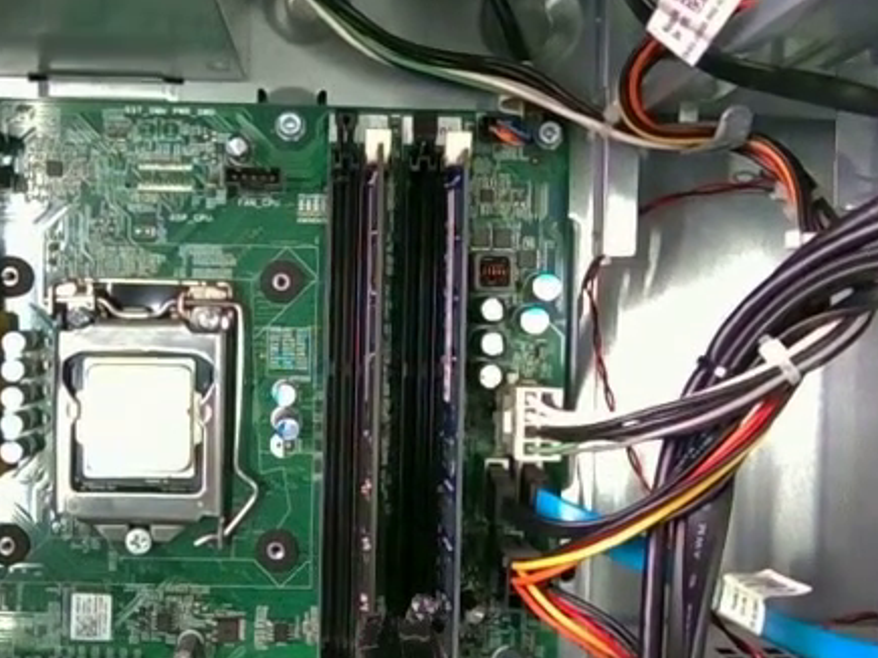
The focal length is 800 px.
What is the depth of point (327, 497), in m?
0.221
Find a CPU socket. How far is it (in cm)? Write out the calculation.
Location: (142, 374)
Opposite edges: (144, 281), (144, 525)
Size in the image = 525 - 281 = 244 px
Real size ~ 6.7 cm
Depth = focal length * real size / size in the image = 800 * 6.7 / 244 = 22.0 cm
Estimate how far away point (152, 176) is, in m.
0.223
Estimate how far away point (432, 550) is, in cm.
21.9
